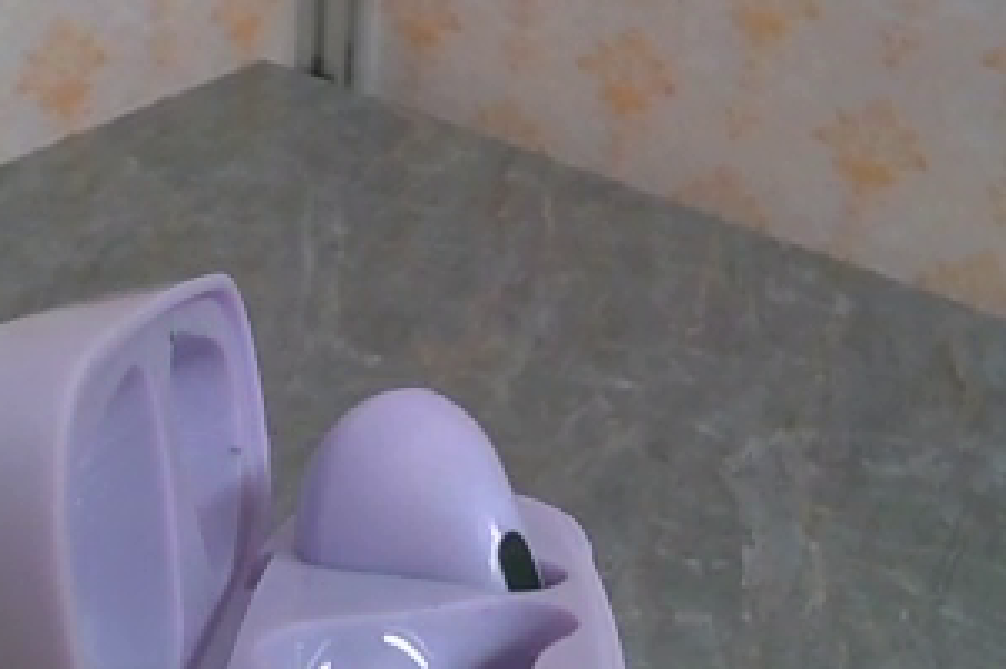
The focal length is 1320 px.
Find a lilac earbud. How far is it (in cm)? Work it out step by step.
Pixel: (406, 496)
Opposite edges: (308, 468), (513, 497)
Size in pixels = √((513 − 308)² + (497 − 468)²) = 207 px
Real size ≈ 1.2 cm
Depth = focal length × real size / size in pixels = 1320 × 1.2 / 207 = 7.7 cm
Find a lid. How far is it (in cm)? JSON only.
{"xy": [58, 486], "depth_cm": 5.5}
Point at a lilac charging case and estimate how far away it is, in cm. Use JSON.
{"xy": [85, 603], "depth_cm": 5.9}
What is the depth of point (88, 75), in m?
0.697
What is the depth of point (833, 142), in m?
0.686
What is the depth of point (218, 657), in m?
0.067
